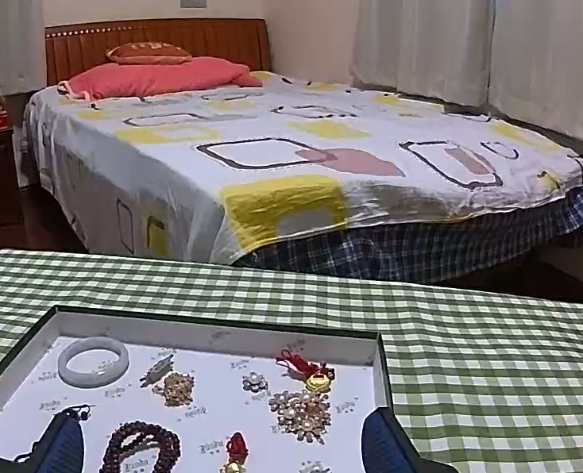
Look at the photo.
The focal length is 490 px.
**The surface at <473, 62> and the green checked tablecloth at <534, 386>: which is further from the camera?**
the surface at <473, 62>

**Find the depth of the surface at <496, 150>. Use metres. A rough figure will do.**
about 1.32 m

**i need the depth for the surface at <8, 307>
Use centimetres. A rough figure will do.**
about 53 cm

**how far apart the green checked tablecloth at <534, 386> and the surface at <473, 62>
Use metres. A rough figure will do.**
about 1.65 m

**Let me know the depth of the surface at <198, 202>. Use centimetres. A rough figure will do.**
about 73 cm

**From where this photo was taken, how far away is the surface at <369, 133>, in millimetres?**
about 1244 mm

